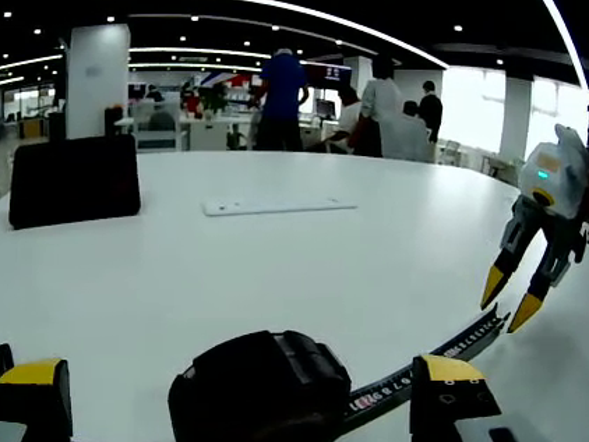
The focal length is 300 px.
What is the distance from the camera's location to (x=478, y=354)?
218 mm

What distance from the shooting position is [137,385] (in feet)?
0.52

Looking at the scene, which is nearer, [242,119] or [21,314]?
[21,314]

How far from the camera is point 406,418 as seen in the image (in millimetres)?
161

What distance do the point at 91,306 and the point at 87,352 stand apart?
60mm

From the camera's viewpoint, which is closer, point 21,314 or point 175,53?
point 21,314

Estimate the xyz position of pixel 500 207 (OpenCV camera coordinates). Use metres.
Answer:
(0.668, -0.042, 0.787)

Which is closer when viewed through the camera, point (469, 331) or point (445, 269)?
point (469, 331)

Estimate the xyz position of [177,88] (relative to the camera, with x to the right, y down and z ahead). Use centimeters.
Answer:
(-233.1, -275.5, 534.0)

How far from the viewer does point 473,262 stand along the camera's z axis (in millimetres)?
400

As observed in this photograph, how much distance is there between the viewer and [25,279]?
0.710 ft

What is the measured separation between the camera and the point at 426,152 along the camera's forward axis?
69.21 inches

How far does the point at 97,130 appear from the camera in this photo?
446.0 cm

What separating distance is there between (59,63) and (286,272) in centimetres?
663.3

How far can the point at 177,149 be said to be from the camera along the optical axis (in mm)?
2700

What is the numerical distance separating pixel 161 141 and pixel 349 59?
559.9 centimetres

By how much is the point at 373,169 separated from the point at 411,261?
693 millimetres

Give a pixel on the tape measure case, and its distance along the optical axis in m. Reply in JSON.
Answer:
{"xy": [268, 413], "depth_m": 0.091}
